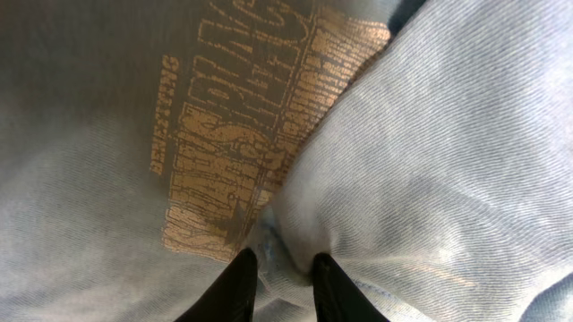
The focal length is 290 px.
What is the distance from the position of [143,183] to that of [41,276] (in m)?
0.062

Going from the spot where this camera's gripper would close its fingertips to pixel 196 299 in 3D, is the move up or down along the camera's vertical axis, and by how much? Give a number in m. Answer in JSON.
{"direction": "down", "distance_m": 0.019}

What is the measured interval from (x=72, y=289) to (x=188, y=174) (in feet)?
0.238

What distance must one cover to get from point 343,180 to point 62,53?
79 mm

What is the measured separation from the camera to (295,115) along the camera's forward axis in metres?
0.077

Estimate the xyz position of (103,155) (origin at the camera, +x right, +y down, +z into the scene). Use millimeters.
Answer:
(-53, -2, 83)

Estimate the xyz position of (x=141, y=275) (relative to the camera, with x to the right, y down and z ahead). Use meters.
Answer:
(-0.053, 0.041, 0.105)

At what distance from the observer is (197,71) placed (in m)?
0.072

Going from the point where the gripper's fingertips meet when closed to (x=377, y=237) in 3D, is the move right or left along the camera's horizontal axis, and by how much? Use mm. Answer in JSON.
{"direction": "right", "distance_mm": 30}

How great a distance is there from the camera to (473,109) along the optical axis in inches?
2.95

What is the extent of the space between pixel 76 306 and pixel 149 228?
2.16 inches

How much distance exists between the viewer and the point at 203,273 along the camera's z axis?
0.340ft

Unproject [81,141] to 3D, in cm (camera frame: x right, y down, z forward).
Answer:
(-5.8, -0.6, 8.1)

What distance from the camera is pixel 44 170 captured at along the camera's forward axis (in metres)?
0.085

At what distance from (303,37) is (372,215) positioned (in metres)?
0.056

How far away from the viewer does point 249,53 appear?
7.0 centimetres

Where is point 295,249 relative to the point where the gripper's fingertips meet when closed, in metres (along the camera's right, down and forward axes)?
(0.003, -0.005, 0.001)

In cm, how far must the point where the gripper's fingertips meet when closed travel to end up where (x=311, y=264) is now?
1.0

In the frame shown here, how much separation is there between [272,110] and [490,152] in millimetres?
61

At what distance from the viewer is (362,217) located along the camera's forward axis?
0.091m

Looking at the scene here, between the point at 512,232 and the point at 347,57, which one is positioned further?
the point at 512,232

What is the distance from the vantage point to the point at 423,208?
8.9cm

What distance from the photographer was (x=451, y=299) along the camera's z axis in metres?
0.107

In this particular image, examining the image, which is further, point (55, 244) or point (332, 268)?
point (55, 244)
